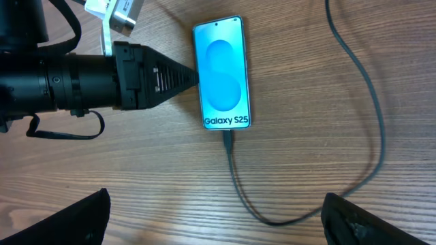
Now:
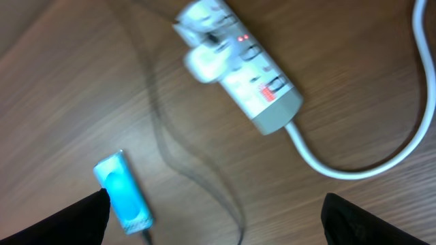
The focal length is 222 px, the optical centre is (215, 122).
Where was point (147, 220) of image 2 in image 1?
[244, 118]
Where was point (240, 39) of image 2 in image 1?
out of view
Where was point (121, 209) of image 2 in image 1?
[215, 90]
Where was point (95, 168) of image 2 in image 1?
[199, 27]
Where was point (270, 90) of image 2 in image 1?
out of view
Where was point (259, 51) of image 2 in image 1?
out of view
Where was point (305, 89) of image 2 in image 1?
out of view
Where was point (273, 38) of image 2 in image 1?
out of view
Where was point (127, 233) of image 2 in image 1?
[208, 126]
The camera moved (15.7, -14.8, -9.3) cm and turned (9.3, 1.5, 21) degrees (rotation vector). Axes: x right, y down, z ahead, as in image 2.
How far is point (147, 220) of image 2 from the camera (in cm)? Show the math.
Same point in image 1: (244, 118)
Lens distortion: small
Without the rotation = (244, 118) rotated by (-9.3, -1.5, -21) degrees = (242, 144)
Shift in x = 242 - 147 = 95 px
Pixels from centre = 242 - 215 = 27 px
Depth = (focal length × move right - pixels from centre × move ahead) / shift = (222 × 15.7 - 27 × (-9.3)) / 95 = (3485.4 - (-251.1)) / 95 = 3736.5 / 95 = 39.3 cm
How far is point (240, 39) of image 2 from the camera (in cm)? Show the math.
Same point in image 1: out of view, so can't triangulate
Estimated depth ≈ 29.5 cm
